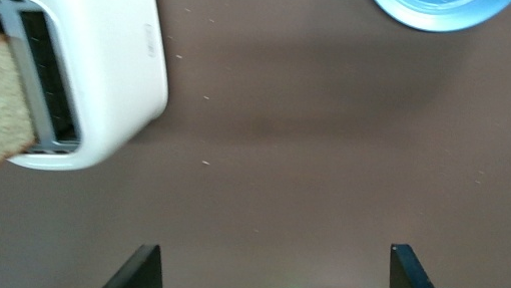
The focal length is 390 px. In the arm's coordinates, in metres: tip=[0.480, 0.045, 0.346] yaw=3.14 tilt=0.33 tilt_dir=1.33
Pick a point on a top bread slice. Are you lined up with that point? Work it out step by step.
Top bread slice: at (5, 125)
Going straight down, the gripper lands at: (315, 43)
Error right in the picture ≈ -0.271 m
Error up in the picture ≈ -0.026 m
Picture right, in the arm's axes = (cos(yaw), sin(yaw)) = (cos(3.14), sin(3.14)) = (-1.000, 0.002)
Picture up, in the arm's axes = (-sin(yaw), cos(yaw)) = (-0.002, -1.000)
Move = error right · picture right + error up · picture up = -0.271 · (-1.000, 0.002) + (-0.026) · (-0.002, -1.000) = (0.271, 0.025) m
New position = tip + move = (0.480, 0.045) + (0.271, 0.025) = (0.751, 0.070) m
Distance to move = √(0.271² + 0.025²) = 0.272 m
Lined up (within 0.02 m)? 0.272 ≥ 0.02, so no
